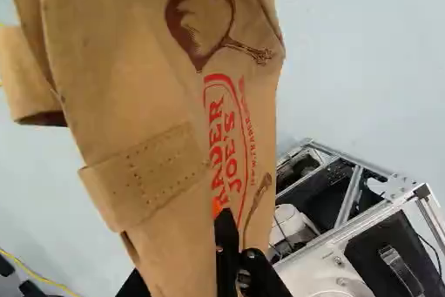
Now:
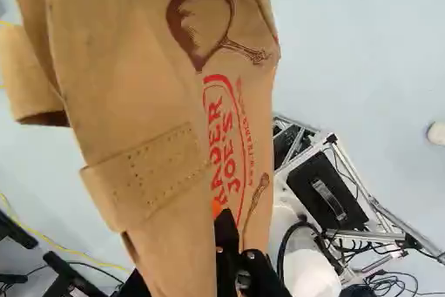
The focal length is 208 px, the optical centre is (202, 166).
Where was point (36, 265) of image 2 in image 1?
[11, 295]
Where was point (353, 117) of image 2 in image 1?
[399, 136]
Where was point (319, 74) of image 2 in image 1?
[355, 81]
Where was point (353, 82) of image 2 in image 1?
[399, 92]
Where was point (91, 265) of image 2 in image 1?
out of view
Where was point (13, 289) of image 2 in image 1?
out of view
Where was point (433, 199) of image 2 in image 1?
out of view
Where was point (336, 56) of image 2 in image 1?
[377, 59]
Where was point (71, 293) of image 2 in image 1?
out of view
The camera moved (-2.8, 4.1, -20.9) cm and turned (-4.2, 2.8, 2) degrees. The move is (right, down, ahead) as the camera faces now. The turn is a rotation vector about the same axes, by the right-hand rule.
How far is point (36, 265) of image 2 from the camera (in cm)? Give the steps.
Match in image 1: (11, 295)
Lens distortion: too large to triangulate
Estimated depth ≈ 146.0 cm
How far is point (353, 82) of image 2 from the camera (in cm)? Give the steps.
Match in image 1: (399, 92)
Lens distortion: too large to triangulate
Estimated depth ≈ 100.5 cm
